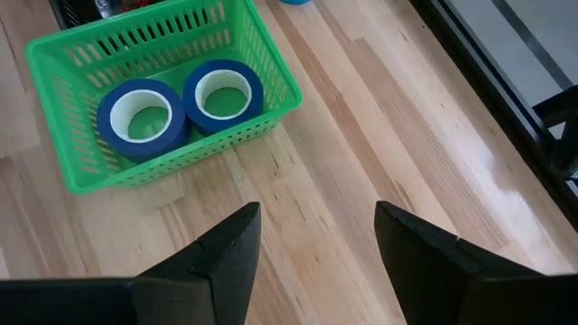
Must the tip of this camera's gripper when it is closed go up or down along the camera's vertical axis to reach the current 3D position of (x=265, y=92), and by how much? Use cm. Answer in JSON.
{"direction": "up", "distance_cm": 7.7}

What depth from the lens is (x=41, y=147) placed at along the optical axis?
22.6 centimetres

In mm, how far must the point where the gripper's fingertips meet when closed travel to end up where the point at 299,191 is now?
127

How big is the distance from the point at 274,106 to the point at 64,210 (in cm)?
17.6

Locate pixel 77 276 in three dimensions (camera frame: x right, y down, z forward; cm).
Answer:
(-15.3, 8.0, 20.4)

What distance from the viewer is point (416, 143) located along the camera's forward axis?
25.9 centimetres

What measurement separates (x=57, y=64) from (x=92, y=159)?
7.3cm

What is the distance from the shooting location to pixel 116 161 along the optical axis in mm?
220

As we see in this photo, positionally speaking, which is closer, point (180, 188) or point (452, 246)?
point (452, 246)

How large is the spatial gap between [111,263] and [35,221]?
64 mm

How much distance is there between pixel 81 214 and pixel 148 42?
0.14 m

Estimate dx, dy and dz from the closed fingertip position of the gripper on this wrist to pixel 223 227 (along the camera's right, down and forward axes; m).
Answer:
(-0.030, 0.000, -0.027)

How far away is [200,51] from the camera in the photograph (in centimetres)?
25.3

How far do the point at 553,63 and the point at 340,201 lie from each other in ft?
5.76

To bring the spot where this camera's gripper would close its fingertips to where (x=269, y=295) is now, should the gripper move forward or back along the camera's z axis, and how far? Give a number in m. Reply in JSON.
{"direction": "forward", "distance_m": 0.104}

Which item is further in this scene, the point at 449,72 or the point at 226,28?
the point at 449,72

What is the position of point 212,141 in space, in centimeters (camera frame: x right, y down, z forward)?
(-5.1, -1.4, 18.3)

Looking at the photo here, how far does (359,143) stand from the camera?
25.3 cm

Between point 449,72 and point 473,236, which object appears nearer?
point 473,236

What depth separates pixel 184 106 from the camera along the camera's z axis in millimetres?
218

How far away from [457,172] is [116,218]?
0.920 feet

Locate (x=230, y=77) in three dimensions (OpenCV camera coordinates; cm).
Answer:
(-5.0, -6.9, 23.4)

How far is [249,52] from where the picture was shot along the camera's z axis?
24.5cm

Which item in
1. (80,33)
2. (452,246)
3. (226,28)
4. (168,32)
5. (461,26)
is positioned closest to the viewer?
(452,246)

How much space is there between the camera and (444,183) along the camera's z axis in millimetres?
251

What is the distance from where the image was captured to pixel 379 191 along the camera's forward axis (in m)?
0.24

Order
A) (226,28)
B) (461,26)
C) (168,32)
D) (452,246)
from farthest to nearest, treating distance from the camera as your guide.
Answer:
(461,26) > (226,28) > (168,32) > (452,246)
